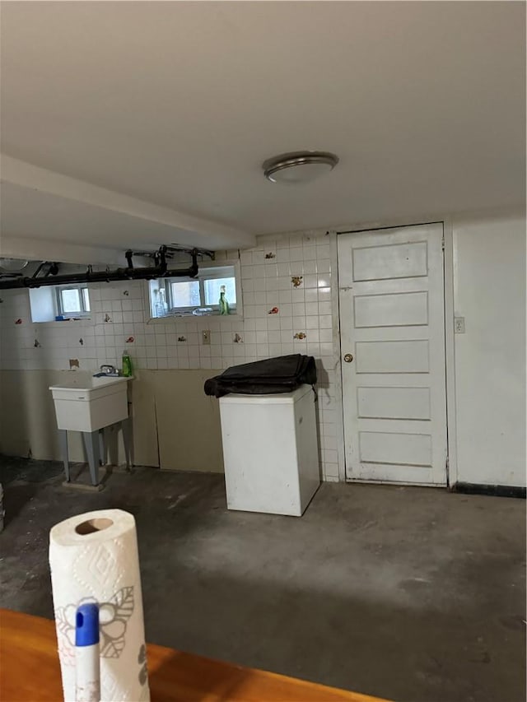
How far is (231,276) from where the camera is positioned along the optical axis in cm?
401

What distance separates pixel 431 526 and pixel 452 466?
0.64 meters

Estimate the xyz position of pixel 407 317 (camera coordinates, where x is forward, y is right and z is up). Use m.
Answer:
(3.47, 1.07, 0.25)

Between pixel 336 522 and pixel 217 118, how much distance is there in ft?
8.44

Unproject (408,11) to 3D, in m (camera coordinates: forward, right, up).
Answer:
(0.94, 0.29, 0.69)

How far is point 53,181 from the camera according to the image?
183 cm

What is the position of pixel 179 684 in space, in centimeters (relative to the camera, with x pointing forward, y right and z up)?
(86, -15, -61)

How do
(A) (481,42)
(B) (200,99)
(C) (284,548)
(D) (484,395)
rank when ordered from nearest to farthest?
(A) (481,42)
(B) (200,99)
(C) (284,548)
(D) (484,395)

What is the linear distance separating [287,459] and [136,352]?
186 cm

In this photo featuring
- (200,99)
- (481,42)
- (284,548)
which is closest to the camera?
(481,42)

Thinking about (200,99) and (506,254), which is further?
(506,254)

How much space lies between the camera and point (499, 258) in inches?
126

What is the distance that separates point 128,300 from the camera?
421 cm

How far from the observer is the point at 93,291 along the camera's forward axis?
4316 millimetres

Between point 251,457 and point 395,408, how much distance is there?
1.19 m

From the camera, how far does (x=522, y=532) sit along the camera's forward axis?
112 inches

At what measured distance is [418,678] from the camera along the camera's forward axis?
1812 millimetres

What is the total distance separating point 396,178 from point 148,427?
306 centimetres

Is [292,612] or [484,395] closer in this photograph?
[292,612]

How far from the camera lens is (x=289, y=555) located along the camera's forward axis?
8.98 ft

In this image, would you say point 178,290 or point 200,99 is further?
point 178,290

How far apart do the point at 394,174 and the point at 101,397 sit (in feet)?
9.31

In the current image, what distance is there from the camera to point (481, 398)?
3.34m
